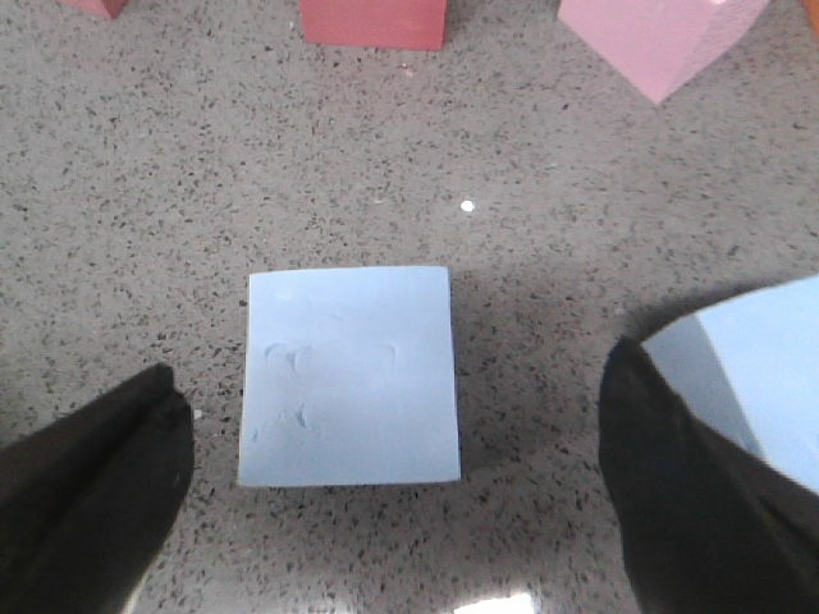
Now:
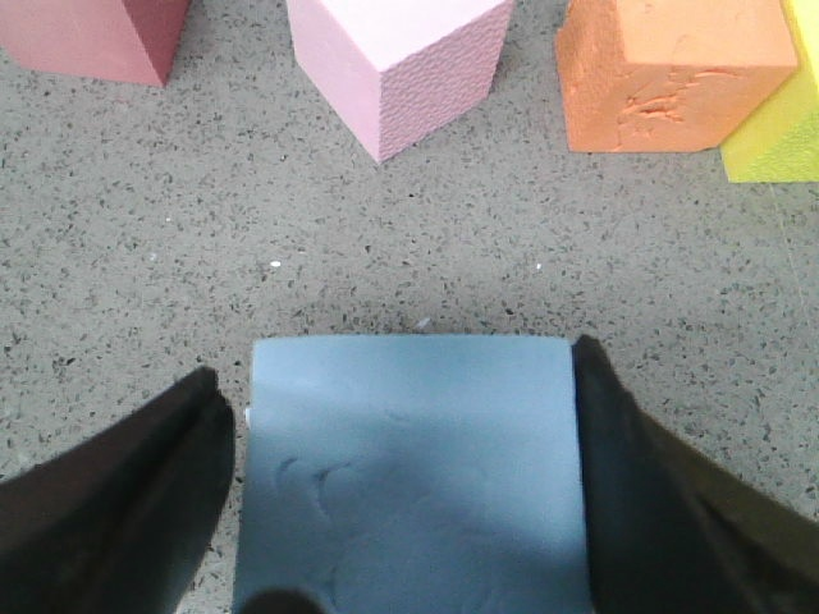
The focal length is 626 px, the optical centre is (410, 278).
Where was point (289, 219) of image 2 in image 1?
[585, 162]
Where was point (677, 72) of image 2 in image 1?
out of view
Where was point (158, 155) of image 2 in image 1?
[450, 113]
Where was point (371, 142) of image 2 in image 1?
[659, 82]
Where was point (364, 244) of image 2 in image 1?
[660, 181]
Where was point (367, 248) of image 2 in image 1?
[665, 184]
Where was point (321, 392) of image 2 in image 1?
moved
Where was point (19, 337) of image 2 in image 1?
hidden
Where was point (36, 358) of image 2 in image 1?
hidden
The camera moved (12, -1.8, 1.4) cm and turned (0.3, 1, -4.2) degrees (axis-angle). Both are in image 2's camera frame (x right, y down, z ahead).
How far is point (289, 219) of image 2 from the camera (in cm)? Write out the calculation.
Match in image 1: (585, 162)
Lens distortion: small
With the camera's turn undone = (585, 162) rotated by (-0.3, -1, 4.2) degrees = (581, 179)
Disparity in x = 581 − 289 = 292 px
Pixels from centre = 581 − 410 = 171 px
Depth = (focal length × move right − pixels from centre × move ahead) ÷ disparity = (626 × 12 − 171 × 1.4) ÷ 292 = (7512 − 239.4) ÷ 292 = 7272.6 ÷ 292 = 24.9 cm
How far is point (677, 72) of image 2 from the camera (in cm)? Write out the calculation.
Match in image 1: out of view, so can't triangulate
Depth ≈ 21.8 cm
